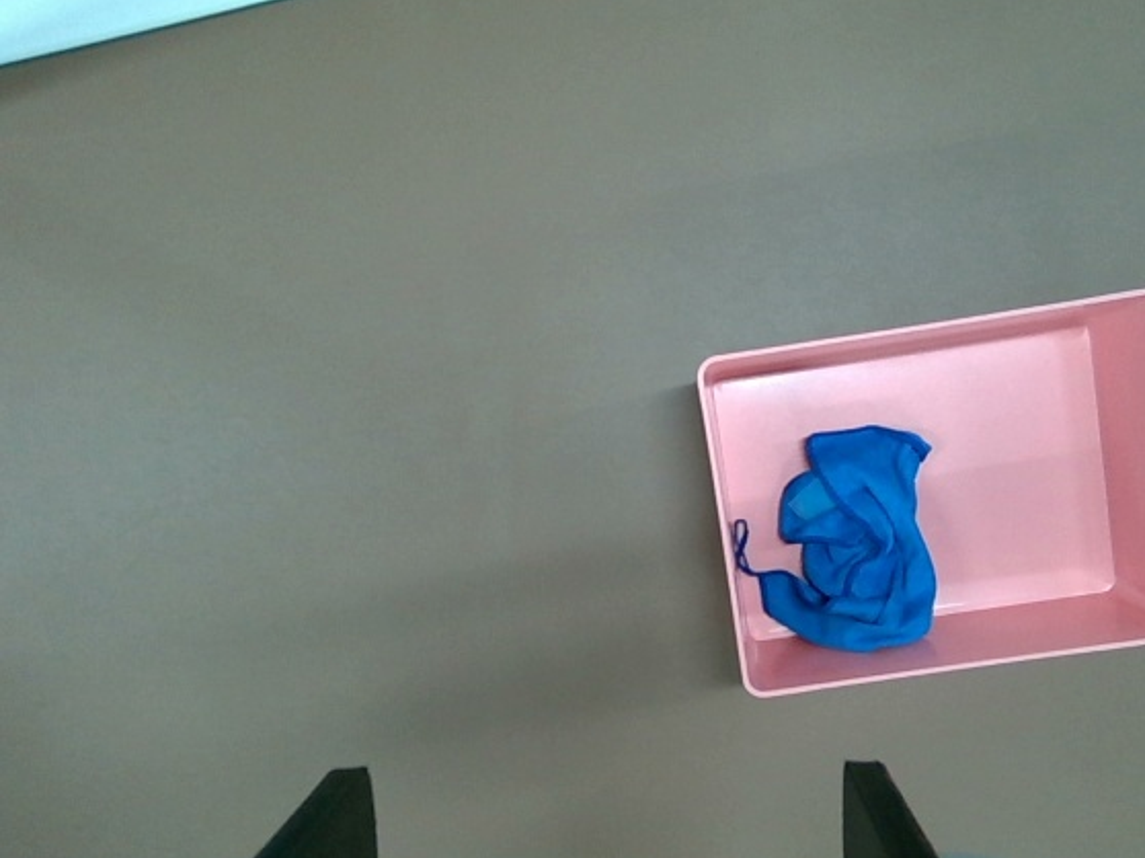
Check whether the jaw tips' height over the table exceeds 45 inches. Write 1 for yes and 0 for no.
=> 0
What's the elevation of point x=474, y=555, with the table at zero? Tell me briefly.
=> Its height is 0.0 inches.
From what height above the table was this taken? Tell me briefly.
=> The camera is at 25.6 inches.
